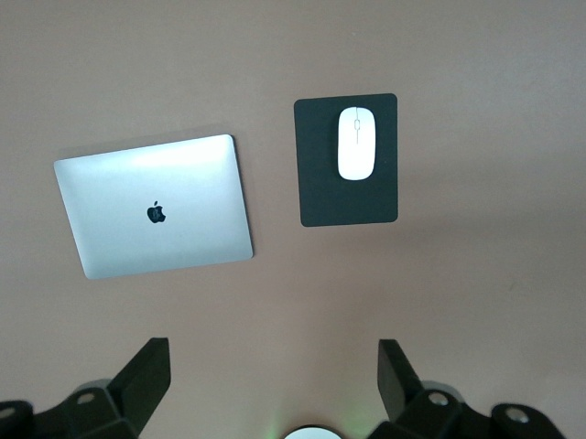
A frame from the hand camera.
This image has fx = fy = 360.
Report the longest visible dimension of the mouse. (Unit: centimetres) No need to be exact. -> close to 11 centimeters
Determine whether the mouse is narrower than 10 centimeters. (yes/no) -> yes
